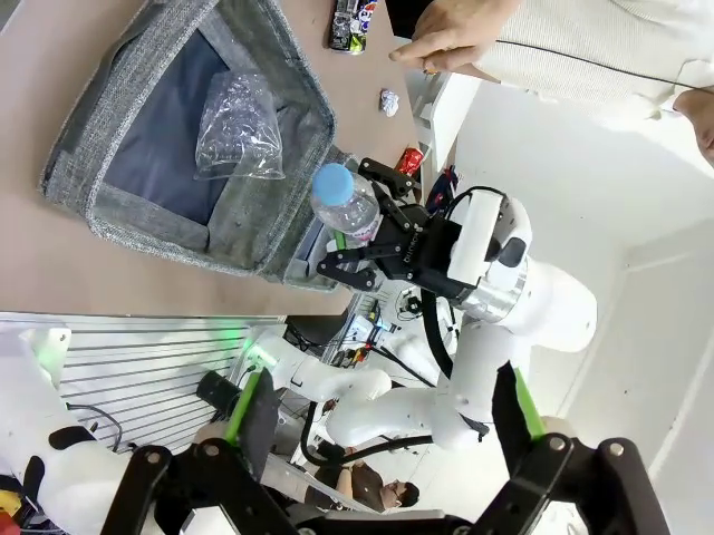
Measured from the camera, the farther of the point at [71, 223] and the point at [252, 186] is the point at [252, 186].
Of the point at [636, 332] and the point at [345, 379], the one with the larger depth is the point at [636, 332].
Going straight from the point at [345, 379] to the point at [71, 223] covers 0.862 meters.
